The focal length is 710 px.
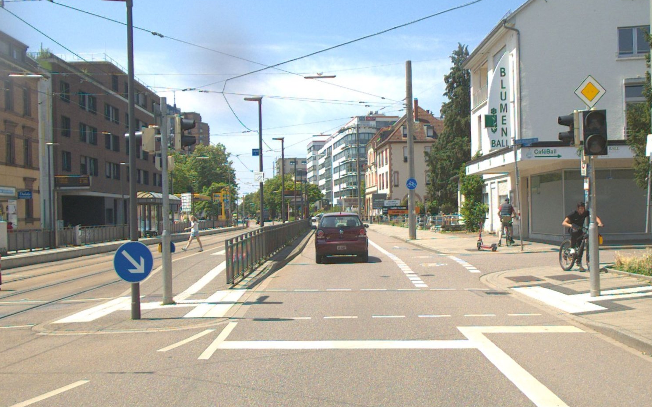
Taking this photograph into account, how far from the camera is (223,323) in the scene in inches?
403

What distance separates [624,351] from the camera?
7792 millimetres

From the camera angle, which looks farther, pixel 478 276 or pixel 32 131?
pixel 32 131

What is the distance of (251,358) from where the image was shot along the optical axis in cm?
761

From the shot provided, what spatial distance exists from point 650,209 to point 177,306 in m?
9.90

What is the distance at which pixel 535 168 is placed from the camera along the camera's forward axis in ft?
101

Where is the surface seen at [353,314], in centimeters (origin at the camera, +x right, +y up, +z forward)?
(42, -161, 1078)

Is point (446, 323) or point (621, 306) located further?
point (621, 306)

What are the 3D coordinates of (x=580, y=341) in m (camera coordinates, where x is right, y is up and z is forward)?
(3.07, -1.59, 8.42)

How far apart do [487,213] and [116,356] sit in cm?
3427

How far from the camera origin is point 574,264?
16.4 m

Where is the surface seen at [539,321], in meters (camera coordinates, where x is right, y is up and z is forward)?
(3.06, -1.61, 10.05)

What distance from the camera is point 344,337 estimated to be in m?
8.91

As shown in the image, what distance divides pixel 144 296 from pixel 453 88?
5490cm

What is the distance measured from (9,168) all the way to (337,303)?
1825 inches

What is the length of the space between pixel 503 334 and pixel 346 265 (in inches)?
458

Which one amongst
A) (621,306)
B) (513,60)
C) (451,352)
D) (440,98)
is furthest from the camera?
(440,98)

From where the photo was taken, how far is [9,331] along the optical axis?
1020 cm

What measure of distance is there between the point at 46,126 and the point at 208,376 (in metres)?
57.8

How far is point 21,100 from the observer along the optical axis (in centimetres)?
5481

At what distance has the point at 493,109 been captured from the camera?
3411cm

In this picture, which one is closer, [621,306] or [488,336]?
[488,336]

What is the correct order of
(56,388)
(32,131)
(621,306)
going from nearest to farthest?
(56,388)
(621,306)
(32,131)
